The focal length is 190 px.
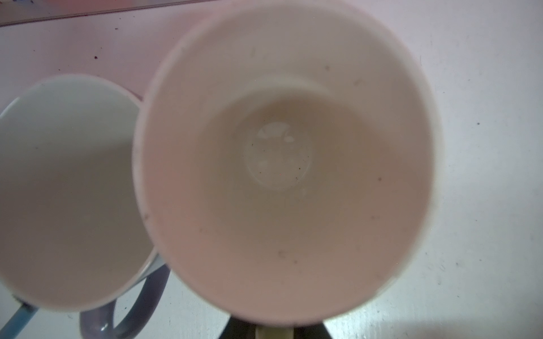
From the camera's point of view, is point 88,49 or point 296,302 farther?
point 88,49

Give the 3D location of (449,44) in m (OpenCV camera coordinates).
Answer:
(0.145, -0.094, 0.155)

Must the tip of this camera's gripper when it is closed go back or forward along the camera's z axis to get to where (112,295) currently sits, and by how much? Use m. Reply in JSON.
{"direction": "back", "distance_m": 0.021}

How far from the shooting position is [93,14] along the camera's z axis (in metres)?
0.17

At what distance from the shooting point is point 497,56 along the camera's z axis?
15.3cm

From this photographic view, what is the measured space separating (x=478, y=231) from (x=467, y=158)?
5.4 centimetres

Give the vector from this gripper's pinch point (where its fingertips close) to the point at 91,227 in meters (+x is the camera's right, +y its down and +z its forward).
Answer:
(-0.094, -0.021, 0.005)

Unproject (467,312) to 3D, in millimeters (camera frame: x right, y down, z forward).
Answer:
(149, 105, 146)

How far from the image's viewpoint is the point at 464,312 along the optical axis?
0.479ft

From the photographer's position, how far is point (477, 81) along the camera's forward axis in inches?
6.02

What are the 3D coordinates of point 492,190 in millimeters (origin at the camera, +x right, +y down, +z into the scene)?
(173, 18, 149)

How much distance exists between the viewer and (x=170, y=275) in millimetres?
158

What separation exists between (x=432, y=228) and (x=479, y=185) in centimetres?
4.9

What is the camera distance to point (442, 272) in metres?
0.15

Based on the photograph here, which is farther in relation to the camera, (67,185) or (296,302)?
(67,185)

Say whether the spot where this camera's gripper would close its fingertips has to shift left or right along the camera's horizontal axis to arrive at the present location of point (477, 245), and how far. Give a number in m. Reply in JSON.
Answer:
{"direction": "right", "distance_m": 0.160}

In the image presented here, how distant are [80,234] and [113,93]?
0.226 feet

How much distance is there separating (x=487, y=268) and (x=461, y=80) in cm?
14.0

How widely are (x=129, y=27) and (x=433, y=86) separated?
0.27m

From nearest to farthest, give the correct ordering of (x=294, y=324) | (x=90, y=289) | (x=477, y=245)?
(x=294, y=324), (x=90, y=289), (x=477, y=245)

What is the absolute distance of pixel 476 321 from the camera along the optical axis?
145 mm

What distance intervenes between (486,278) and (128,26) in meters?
0.35

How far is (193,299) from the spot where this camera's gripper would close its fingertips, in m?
0.10

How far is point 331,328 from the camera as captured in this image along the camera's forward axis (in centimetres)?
15.0

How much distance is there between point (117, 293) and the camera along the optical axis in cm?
7.3

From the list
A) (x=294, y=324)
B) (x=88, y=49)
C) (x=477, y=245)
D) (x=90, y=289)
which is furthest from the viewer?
(x=88, y=49)
